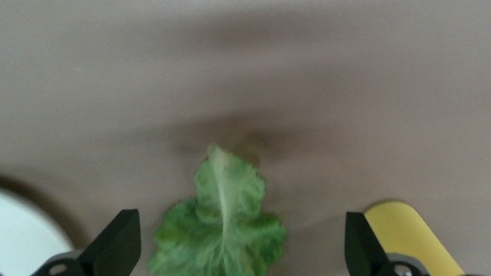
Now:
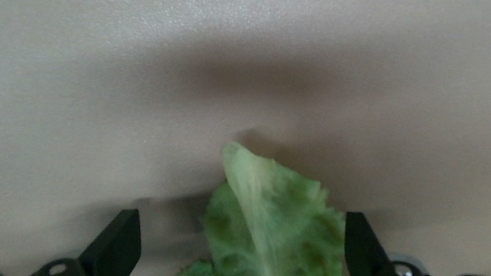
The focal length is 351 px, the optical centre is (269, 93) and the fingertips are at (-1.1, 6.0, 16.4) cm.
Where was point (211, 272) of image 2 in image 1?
[195, 204]
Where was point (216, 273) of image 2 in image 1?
[198, 205]
